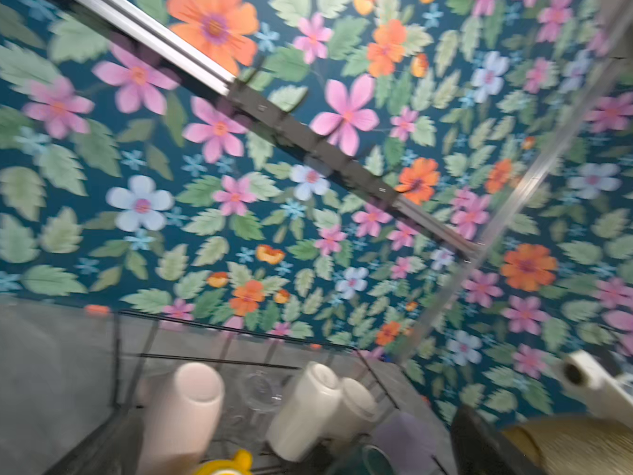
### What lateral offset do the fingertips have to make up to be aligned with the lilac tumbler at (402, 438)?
Right 13.4 centimeters.

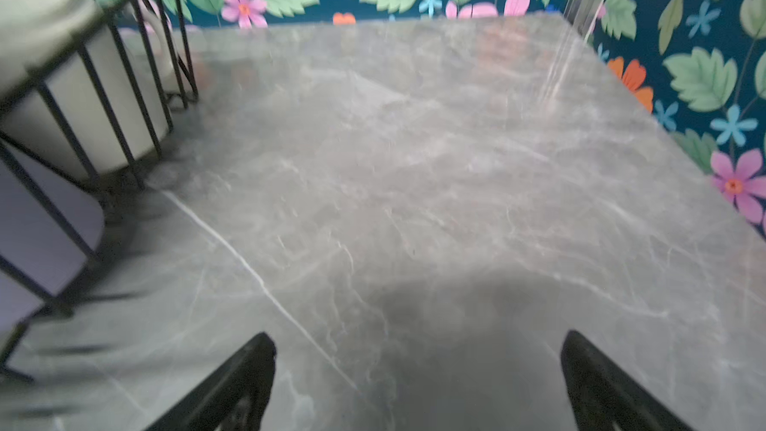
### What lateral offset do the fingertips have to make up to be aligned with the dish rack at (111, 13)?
Left 14.1 centimeters.

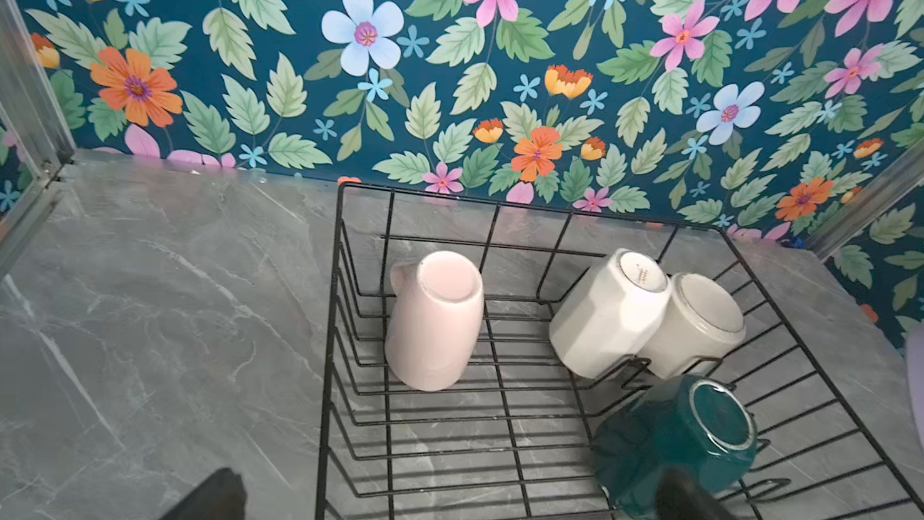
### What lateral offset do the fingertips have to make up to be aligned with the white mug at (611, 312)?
Right 13.8 centimeters.

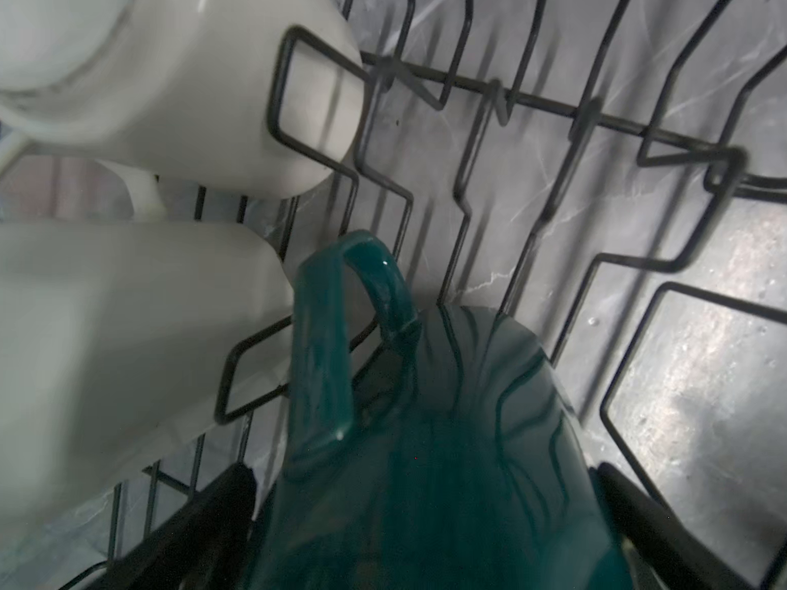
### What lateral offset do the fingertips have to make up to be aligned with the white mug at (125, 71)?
Left 6.5 centimeters.

